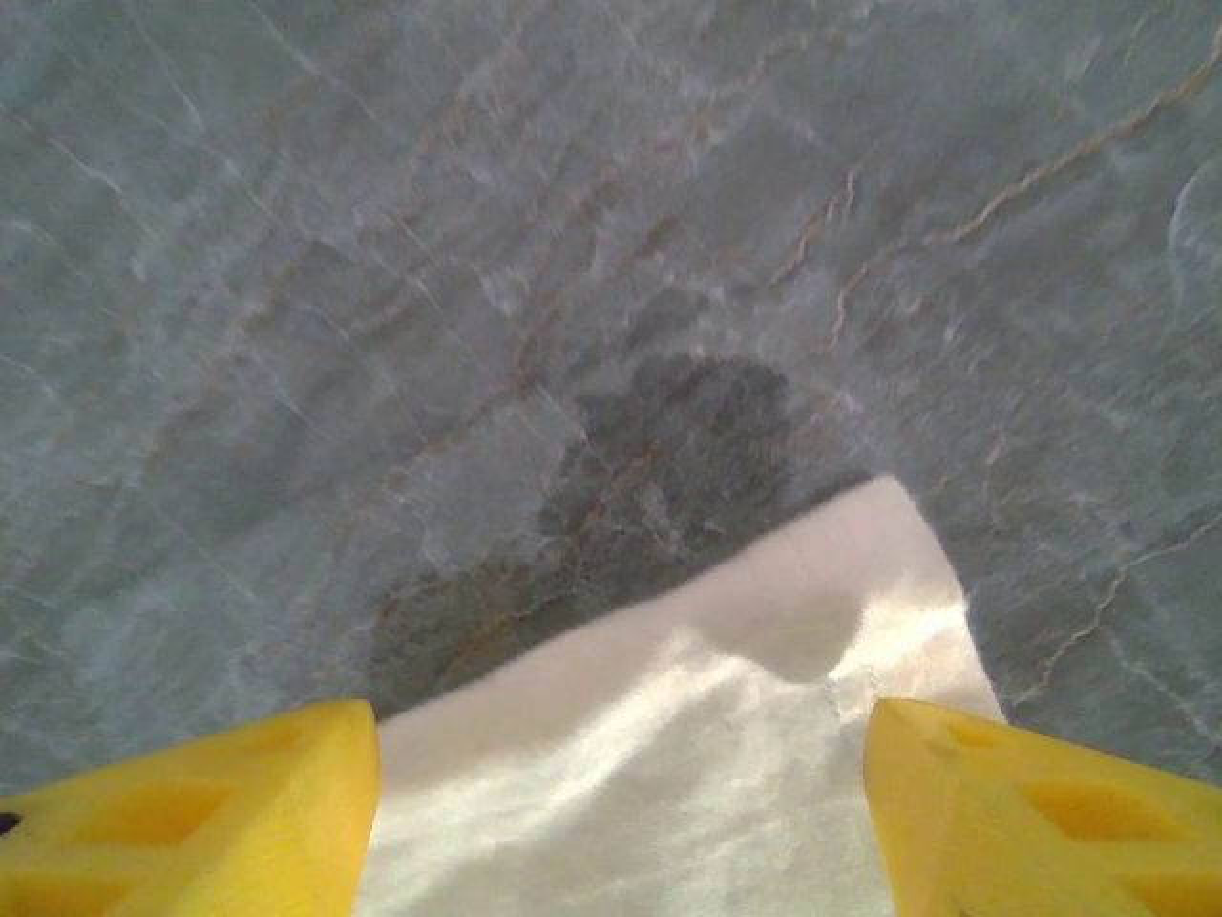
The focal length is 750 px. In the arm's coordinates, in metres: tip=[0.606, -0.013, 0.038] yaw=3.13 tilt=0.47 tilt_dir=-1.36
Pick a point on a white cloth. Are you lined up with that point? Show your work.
White cloth: at (659, 763)
Going straight down, the gripper lands at: (630, 704)
Error right in the image ≈ 0.004 m
Error up in the image ≈ -0.009 m
Image right, in the arm's axes = (cos(yaw), sin(yaw)) = (cos(3.13), sin(3.13)) = (-1.000, 0.012)
Image up, in the arm's axes = (-sin(yaw), cos(yaw)) = (-0.012, -1.000)
Move = error right · image right + error up · image up = 0.004 · (-1.000, 0.012) + (-0.009) · (-0.012, -1.000) = (-0.004, 0.009) m
Goal = tip + move = (0.606, -0.013) + (-0.004, 0.009) = (0.602, -0.004) m
Distance to move = √((-0.004)² + 0.009²) = 0.010 m
Lined up (within 0.02 m)? 0.010 < 0.02, so yes
